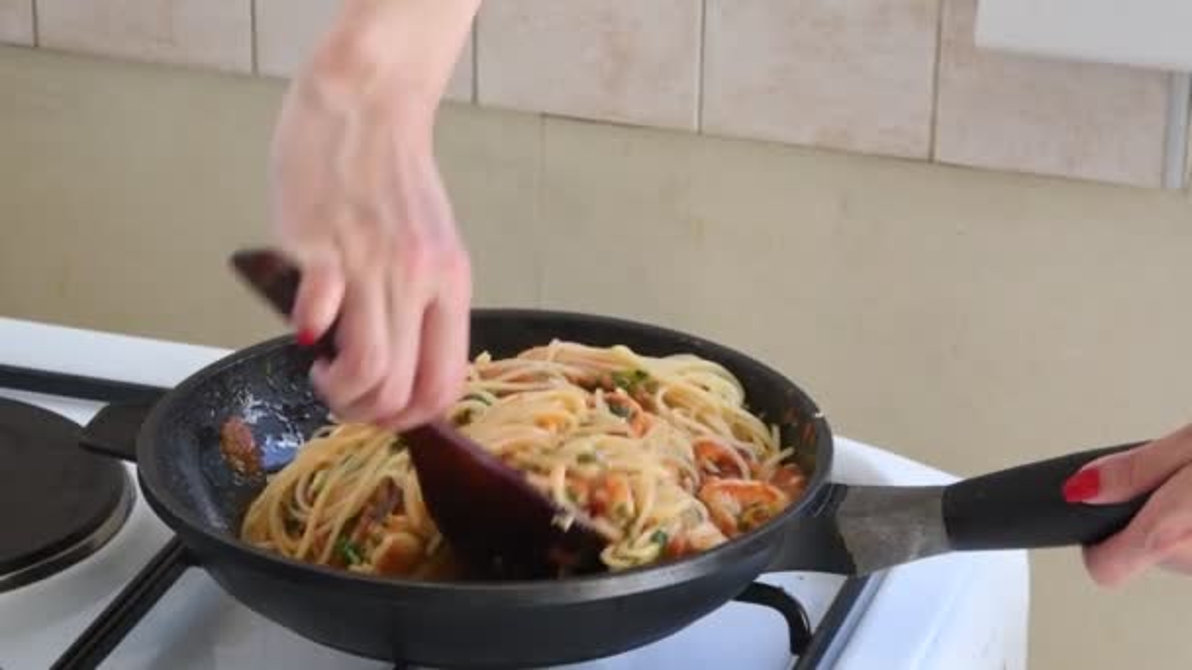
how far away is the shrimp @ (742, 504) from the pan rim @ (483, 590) 6.9 inches
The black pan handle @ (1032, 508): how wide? 1.3 inches
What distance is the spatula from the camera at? 43.5 inches
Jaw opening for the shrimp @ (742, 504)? 0.9 inches
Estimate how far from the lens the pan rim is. 40.6 inches
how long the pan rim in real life 10.2 inches
